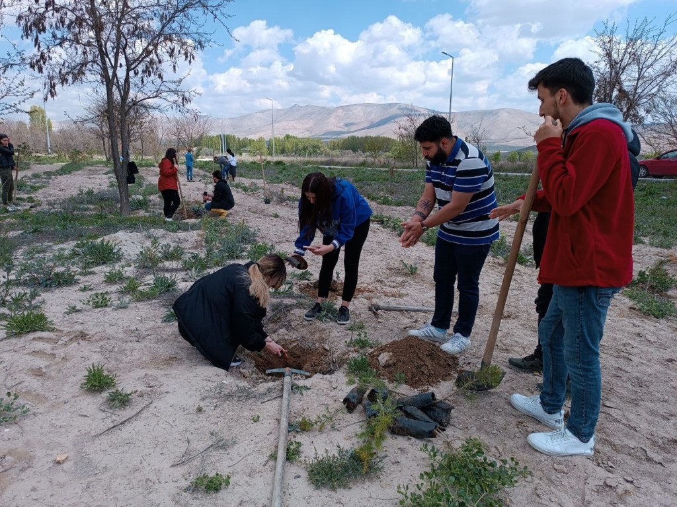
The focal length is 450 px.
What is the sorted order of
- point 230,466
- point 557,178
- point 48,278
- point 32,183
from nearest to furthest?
1. point 557,178
2. point 230,466
3. point 48,278
4. point 32,183

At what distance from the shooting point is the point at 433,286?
19.3 ft

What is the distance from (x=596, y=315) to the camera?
2.21 meters

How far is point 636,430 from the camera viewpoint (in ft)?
9.28

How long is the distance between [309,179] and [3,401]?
8.79 ft

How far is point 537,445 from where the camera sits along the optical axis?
256 centimetres

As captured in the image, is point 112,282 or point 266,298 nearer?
point 266,298

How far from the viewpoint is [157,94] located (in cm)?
957

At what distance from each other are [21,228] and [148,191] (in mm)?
6509

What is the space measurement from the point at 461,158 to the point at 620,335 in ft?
8.59

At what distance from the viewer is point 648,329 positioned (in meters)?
4.51

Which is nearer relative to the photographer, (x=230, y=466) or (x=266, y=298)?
(x=230, y=466)

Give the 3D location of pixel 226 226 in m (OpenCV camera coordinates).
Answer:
(-2.14, -0.52, 8.52)

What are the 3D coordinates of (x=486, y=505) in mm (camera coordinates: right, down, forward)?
(720, 1228, 2172)

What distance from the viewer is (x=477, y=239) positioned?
3.39 meters

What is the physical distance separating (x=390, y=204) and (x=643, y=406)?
1030 cm

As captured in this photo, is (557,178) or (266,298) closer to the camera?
(557,178)

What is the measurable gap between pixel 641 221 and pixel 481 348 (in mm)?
8708

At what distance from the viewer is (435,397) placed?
3018mm

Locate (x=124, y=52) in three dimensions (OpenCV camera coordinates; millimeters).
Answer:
(-4222, -3974, 8805)

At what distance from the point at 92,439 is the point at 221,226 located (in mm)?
6100

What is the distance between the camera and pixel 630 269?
7.14 ft

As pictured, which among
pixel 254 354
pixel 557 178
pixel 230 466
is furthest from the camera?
pixel 254 354
